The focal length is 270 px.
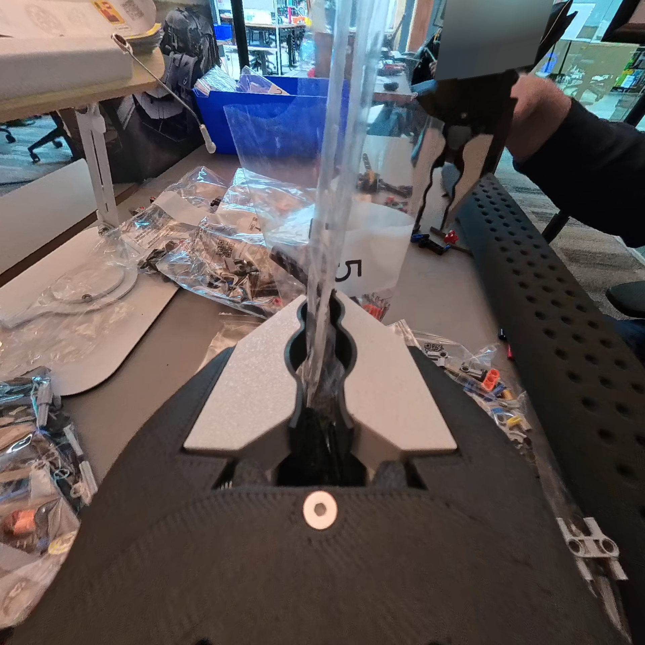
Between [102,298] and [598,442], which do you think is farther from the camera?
[102,298]

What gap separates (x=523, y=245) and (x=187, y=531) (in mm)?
410

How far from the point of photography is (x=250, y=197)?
12.94 inches

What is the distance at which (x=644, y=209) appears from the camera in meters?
0.341

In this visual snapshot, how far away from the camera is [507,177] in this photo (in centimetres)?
249.0

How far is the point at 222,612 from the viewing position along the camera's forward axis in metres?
0.038

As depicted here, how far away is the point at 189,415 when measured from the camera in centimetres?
7.1

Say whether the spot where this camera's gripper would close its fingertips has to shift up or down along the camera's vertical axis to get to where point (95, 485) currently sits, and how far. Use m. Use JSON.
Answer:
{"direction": "down", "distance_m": 0.113}

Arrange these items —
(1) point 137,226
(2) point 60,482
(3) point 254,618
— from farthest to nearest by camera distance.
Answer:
(1) point 137,226 → (2) point 60,482 → (3) point 254,618

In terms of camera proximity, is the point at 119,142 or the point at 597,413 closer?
the point at 597,413

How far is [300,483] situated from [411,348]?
4.79 inches

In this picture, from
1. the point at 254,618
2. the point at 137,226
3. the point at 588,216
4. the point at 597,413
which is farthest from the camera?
the point at 588,216

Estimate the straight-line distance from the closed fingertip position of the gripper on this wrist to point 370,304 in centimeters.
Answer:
3.4

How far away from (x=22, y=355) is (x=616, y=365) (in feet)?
1.585

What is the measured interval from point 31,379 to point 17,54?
0.195 meters

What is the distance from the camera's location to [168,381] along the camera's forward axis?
21.4 centimetres

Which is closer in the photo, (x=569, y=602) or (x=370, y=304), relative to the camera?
(x=569, y=602)

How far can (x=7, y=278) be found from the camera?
0.939 ft

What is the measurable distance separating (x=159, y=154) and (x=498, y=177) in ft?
9.748

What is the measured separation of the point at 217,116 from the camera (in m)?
0.505

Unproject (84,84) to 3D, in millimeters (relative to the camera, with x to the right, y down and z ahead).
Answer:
(-169, -169, 192)

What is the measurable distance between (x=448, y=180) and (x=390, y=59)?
0.201 metres

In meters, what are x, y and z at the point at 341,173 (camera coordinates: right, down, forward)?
(0.006, -0.051, 0.092)

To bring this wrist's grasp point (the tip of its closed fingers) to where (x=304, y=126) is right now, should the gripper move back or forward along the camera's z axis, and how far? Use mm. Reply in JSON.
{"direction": "forward", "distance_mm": 38}

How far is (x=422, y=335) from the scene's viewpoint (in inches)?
10.00

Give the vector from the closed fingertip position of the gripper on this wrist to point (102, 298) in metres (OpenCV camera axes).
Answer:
(-0.212, -0.008, 0.109)

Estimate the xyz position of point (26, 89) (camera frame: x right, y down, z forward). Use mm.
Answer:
(-178, -140, 163)
